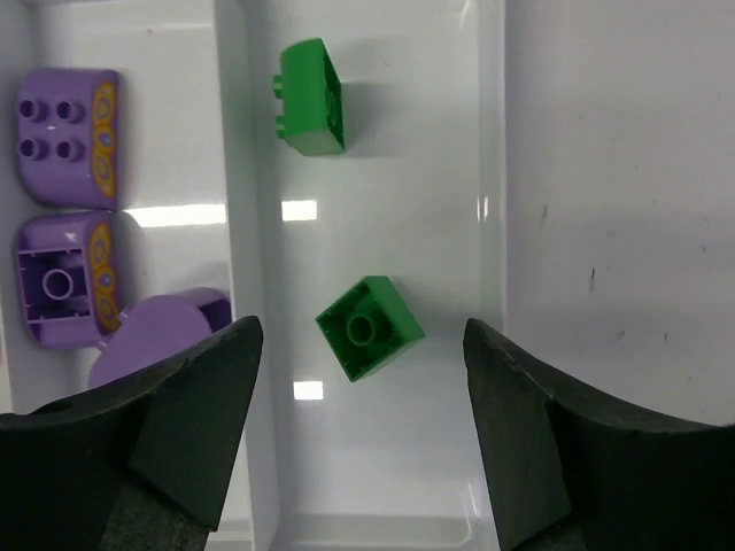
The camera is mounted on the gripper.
In this image, how far are the gripper's fingertips from the purple bricks seen at (68, 219)? A rough figure will do.
Answer:
14 cm
